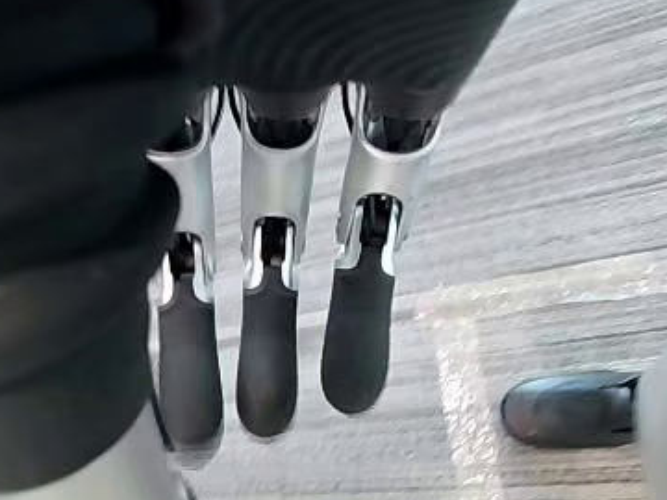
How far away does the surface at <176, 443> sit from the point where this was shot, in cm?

12.0 cm.

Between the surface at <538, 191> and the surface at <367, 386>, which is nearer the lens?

The surface at <367, 386> sits closer.

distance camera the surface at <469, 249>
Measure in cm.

About 58.9 cm.

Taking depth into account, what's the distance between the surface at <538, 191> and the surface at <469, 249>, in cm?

Approximately 8.2 cm.

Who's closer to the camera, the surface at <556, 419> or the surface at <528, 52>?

The surface at <556, 419> sits closer.

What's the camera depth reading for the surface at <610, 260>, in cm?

55.2 cm, roughly.

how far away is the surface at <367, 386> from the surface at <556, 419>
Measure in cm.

45.1 cm or so.

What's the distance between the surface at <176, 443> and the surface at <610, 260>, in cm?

Roughly 51.6 cm in a straight line.

